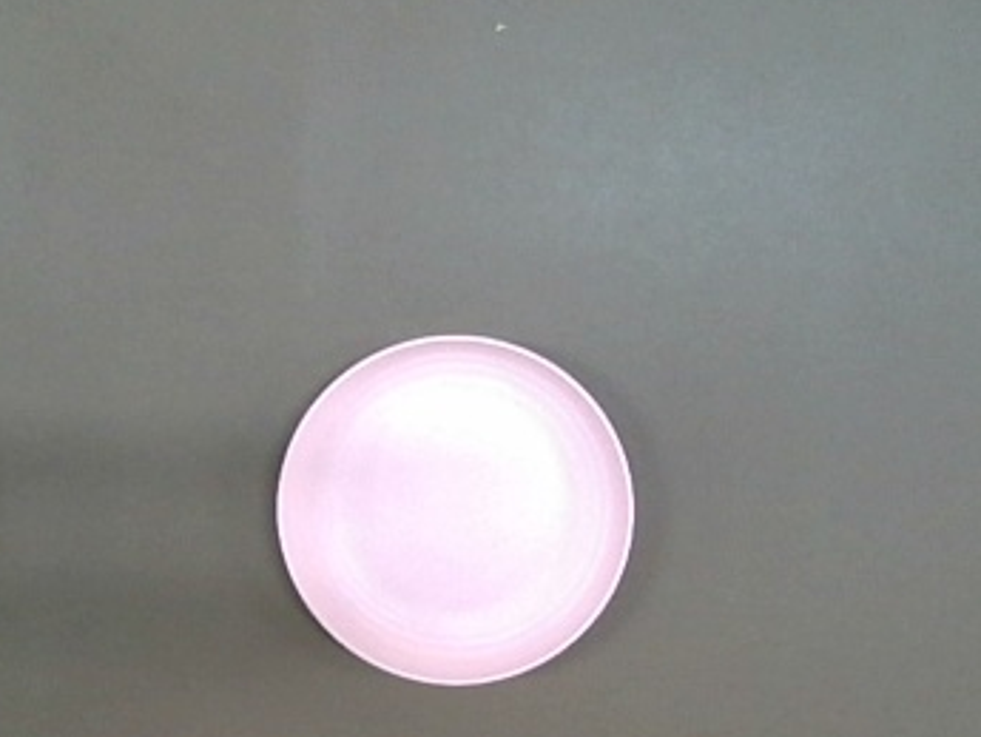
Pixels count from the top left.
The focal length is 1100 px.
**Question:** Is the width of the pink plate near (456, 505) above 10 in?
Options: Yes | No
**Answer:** No

